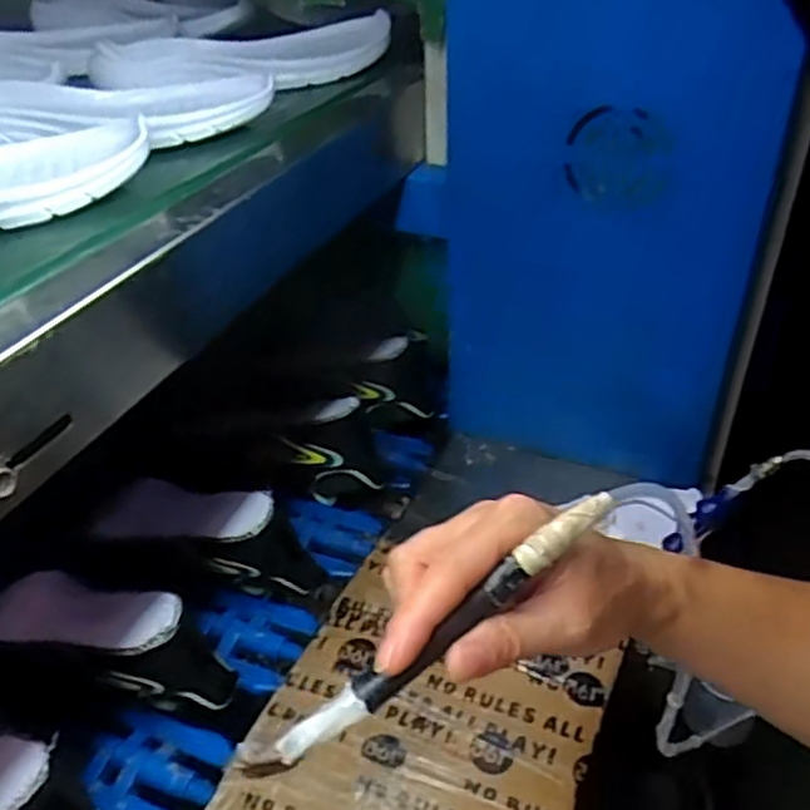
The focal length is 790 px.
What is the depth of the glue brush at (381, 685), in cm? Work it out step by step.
Edges: (253, 768), (615, 503)
True size across the line of sight ≈ 18.2 cm
Size in the image = √((615 - 253)² + (768 - 503)²) = 449 px
Distance = focal length · true size / size in the image = 790 · 18.2 / 449 = 32.0 cm
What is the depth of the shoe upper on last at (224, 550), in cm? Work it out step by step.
Edges: (93, 517), (331, 590)
True size across the line of sight ≈ 24.6 cm
Size in the image = √((331 - 93)² + (590 - 517)²) = 249 px
Distance = focal length · true size / size in the image = 790 · 24.6 / 249 = 78.0 cm
